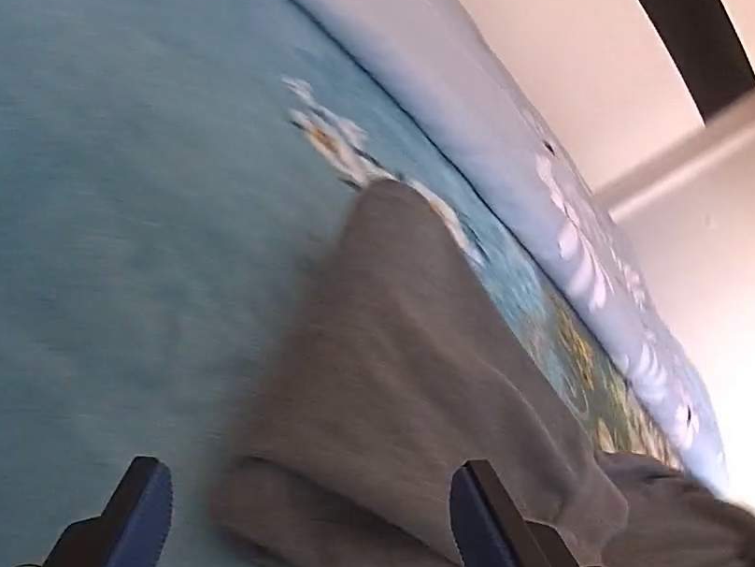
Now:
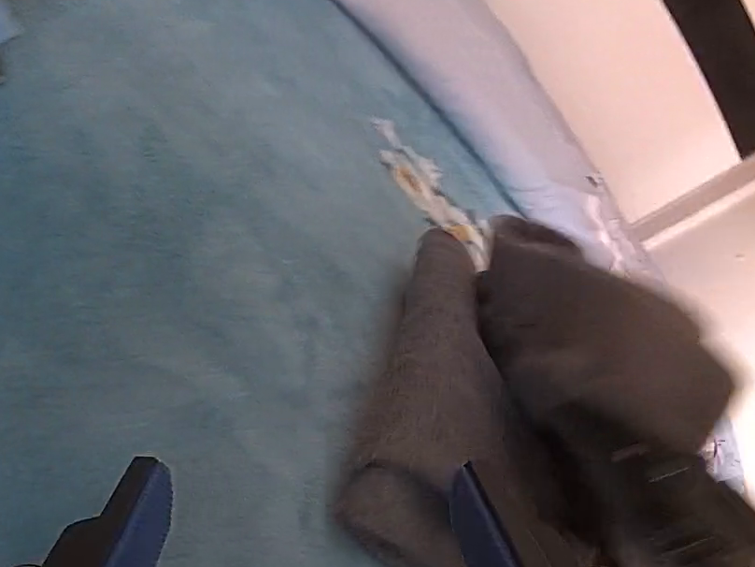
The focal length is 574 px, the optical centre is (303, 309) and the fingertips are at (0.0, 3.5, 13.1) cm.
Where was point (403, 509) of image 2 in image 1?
[289, 510]
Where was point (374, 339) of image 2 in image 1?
[266, 308]
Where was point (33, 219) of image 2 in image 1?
out of view
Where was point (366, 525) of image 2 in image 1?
[239, 527]
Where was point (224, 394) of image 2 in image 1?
[50, 374]
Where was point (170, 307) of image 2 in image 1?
out of view
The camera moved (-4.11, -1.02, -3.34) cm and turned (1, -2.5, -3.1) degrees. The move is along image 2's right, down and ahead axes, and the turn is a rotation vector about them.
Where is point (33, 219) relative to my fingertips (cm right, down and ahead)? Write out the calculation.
Match in image 1: out of view, so can't triangulate
Estimated depth ≈ 16.4 cm
Right of the camera ≈ -8.5 cm
Down from the camera ≈ -2.8 cm
Offset = (right, down, depth) - fingertips = (-8.5, -2.8, 16.4) - (0.0, 3.5, 13.1) = (-8.5, -6.3, 3.3) cm
Between the fingers? no
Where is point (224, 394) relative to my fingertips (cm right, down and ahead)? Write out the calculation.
Match in image 1: (50, 374)
Lens distortion: too large to triangulate
Estimated depth ≈ 19.2 cm
Right of the camera = (x - centre x) · depth / focal length = (224 - 303) · 19.2 / 574 = -2.6 cm
Down from the camera = (y - centre y) · depth / focal length = (394 - 309) · 19.2 / 574 = 2.8 cm
Offset = (right, down, depth) - fingertips = (-2.6, 2.8, 19.2) - (0.0, 3.5, 13.1) = (-2.6, -0.7, 6.1) cm
Between the fingers? no
